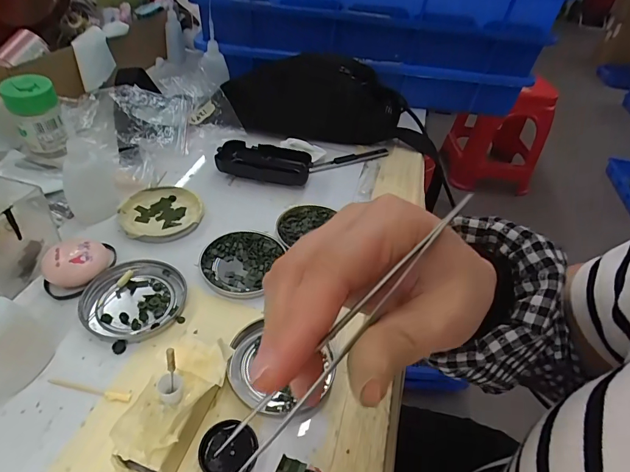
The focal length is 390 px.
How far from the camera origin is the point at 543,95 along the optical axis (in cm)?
176.1

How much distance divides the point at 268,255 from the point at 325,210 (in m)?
0.093

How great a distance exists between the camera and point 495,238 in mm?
230

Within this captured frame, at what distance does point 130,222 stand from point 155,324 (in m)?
0.132

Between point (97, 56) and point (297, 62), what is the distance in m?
0.278

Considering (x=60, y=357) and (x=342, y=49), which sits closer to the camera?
(x=60, y=357)

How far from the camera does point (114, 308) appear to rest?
32.0 centimetres

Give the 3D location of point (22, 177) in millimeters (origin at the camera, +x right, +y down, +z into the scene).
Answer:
(-300, -60, 403)

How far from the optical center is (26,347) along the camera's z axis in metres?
0.254

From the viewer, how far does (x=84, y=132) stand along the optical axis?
50.4cm

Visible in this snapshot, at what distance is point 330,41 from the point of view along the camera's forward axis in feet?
1.964

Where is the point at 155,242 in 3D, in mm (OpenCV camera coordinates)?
(-154, 7, 377)

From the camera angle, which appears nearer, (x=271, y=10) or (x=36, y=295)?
(x=36, y=295)

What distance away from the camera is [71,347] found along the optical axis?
29.0 cm

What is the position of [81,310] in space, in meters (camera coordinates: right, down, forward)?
(-0.185, 0.059, 0.310)

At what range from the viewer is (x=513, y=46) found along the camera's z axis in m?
0.619

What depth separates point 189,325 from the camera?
0.316 m

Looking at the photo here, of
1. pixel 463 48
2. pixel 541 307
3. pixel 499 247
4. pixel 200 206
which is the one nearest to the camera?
pixel 541 307

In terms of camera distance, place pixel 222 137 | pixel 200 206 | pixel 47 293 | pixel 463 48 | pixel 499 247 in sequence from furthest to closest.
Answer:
pixel 463 48 → pixel 222 137 → pixel 200 206 → pixel 47 293 → pixel 499 247

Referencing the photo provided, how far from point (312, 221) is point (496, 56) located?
1.477 ft

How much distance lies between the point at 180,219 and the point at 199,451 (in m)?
0.233

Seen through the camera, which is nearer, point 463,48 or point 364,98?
point 364,98

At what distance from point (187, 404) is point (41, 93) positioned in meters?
0.381
